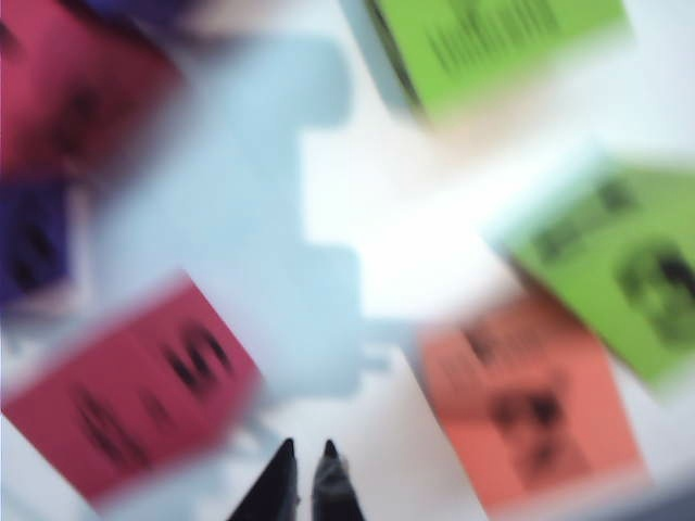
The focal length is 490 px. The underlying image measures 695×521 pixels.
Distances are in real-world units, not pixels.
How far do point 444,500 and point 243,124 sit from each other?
0.571 feet

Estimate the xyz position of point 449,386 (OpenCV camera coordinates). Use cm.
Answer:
(2.7, 3.7, 14.6)

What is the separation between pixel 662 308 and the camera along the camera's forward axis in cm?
13.1

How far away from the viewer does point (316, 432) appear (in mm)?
205

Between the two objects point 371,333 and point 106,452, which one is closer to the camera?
point 106,452

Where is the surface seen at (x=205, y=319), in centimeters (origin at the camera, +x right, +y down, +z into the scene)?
(-5.6, 2.1, 18.3)

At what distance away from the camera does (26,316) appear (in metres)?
0.196

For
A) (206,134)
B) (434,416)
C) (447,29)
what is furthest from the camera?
(434,416)

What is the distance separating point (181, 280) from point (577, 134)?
0.152 meters

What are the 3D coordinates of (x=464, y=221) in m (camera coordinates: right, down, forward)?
(0.039, -0.015, 0.179)

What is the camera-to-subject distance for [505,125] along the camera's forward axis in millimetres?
170

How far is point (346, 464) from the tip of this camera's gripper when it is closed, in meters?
0.124

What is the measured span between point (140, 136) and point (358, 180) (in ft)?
0.260

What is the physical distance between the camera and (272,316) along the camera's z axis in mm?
192

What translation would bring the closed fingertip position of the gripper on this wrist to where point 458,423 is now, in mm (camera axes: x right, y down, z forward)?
(39, 10, 50)

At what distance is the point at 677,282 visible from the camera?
0.425ft

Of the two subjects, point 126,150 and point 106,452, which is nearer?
point 106,452

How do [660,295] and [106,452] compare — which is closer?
[660,295]

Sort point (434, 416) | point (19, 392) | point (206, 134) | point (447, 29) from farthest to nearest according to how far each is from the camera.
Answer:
point (434, 416), point (206, 134), point (19, 392), point (447, 29)

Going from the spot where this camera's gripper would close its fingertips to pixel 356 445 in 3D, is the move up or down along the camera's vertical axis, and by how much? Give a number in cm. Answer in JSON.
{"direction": "down", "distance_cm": 3.9}

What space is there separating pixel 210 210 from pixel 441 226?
0.280 ft

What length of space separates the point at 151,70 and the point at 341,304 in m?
0.102

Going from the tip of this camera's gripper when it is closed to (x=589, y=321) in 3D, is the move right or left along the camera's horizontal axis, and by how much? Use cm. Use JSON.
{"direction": "right", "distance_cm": 7.2}

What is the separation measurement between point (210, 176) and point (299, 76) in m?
0.048

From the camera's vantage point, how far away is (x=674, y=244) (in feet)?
0.418

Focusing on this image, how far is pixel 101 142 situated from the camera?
172 mm

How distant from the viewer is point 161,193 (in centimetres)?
18.1
